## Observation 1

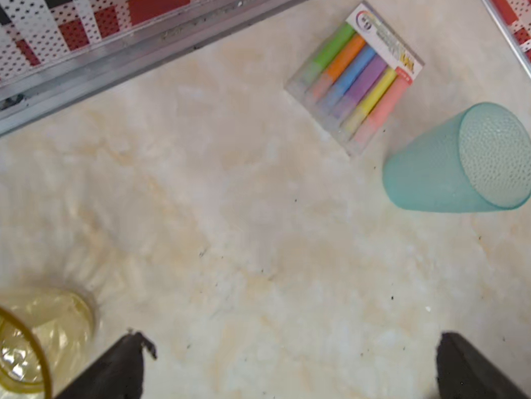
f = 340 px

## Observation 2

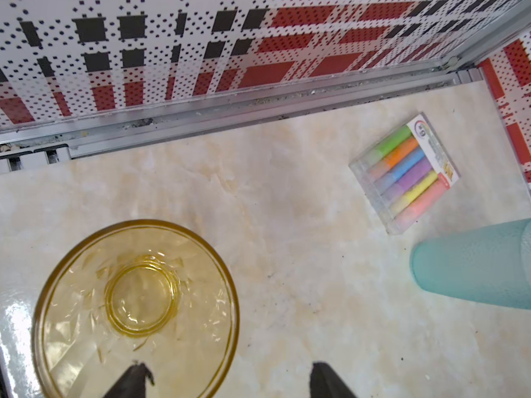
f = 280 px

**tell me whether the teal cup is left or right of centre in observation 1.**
right

